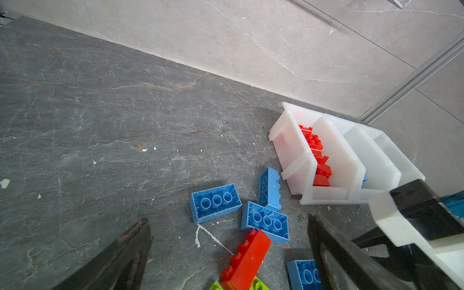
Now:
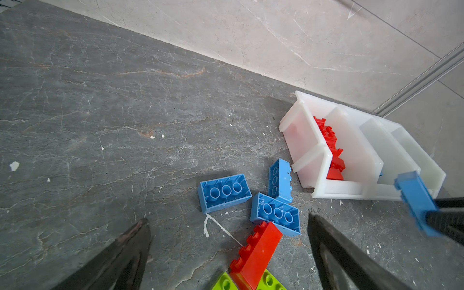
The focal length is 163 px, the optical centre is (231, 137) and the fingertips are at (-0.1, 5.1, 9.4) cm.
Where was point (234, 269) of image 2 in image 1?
[224, 278]
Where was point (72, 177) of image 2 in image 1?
[64, 193]
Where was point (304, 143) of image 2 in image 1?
[291, 152]
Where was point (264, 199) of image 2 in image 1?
[254, 208]
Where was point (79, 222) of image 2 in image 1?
[70, 237]
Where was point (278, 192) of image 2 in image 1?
[267, 200]
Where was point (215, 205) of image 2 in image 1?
[206, 215]
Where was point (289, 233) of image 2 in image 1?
[279, 240]
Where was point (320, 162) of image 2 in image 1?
[306, 169]
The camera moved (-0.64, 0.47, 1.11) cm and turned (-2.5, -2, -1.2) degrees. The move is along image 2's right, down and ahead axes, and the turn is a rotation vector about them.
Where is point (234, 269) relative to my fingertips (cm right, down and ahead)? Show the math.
In image 1: (224, 278)
Lens distortion: small
Without the rotation = (224, 278) rotated by (2.5, 2, 1.2) degrees = (227, 266)
Parallax in x = 227 - 234 = -7 px, too small to triangulate
Depth by eye: about 16.9 cm
Right of the camera: about 0.2 cm
Down from the camera: about 12.9 cm
Offset = (right, down, depth) - fingertips = (0.2, 12.9, 16.9) - (-0.1, 5.1, 9.4) = (0.3, 7.8, 7.5) cm
Between the fingers? no
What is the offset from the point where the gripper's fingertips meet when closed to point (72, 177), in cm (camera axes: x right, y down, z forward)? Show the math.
In image 1: (64, 193)
Lens distortion: small
Without the rotation = (64, 193) rotated by (2.5, 2, 1.2) degrees = (76, 180)
Parallax in x = 76 - 72 = 4 px, too small to triangulate
Depth by eye: about 17.5 cm
Right of the camera: about -17.2 cm
Down from the camera: about 4.1 cm
Offset = (right, down, depth) - fingertips = (-17.2, 4.1, 17.5) - (-0.1, 5.1, 9.4) = (-17.1, -1.0, 8.1) cm
Between the fingers? no
